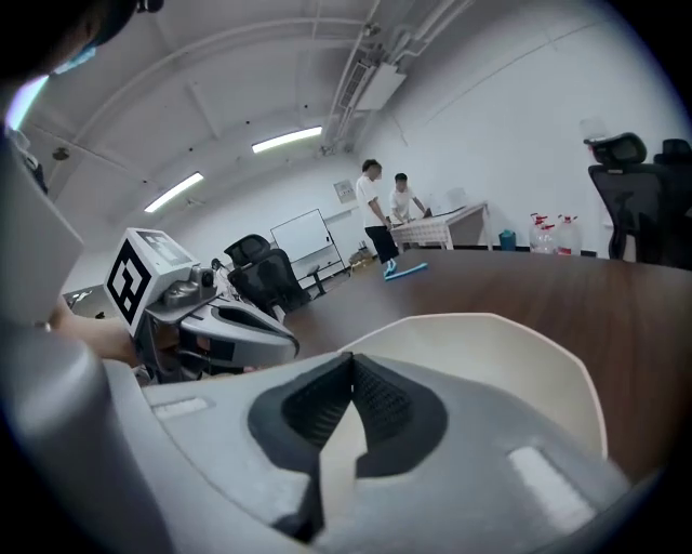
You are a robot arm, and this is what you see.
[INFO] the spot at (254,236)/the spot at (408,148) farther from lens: the spot at (408,148)
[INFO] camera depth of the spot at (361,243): 15 feet
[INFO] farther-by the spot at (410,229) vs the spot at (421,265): 5 feet
